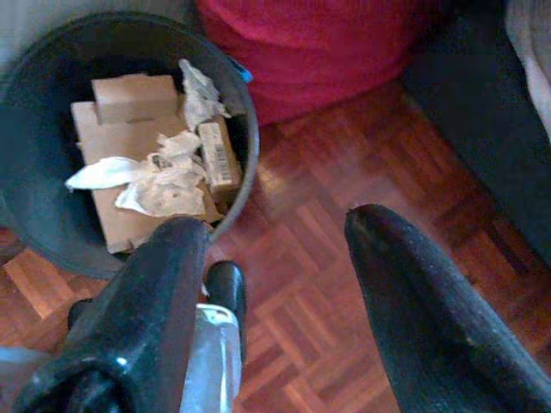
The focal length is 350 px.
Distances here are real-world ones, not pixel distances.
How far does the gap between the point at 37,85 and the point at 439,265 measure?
485 millimetres

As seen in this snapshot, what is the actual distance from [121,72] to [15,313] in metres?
0.494

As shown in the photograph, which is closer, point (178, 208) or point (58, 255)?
point (58, 255)

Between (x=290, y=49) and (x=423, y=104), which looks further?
(x=423, y=104)

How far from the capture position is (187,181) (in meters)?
0.499

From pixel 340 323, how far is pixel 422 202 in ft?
0.909

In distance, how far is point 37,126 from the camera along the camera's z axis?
0.419 metres

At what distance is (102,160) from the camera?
1.548 ft

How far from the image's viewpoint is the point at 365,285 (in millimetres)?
90

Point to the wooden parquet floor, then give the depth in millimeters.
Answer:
(343, 283), 647 millimeters

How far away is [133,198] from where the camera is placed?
1.541ft

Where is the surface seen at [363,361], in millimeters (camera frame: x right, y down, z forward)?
(164, 288, 637)

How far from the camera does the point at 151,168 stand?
0.490m

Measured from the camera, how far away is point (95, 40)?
419 millimetres

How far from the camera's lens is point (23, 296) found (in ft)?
2.089

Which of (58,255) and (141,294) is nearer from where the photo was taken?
(141,294)

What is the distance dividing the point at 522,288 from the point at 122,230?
2.379 ft

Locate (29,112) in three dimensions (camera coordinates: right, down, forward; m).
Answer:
(-0.287, -0.109, 0.406)
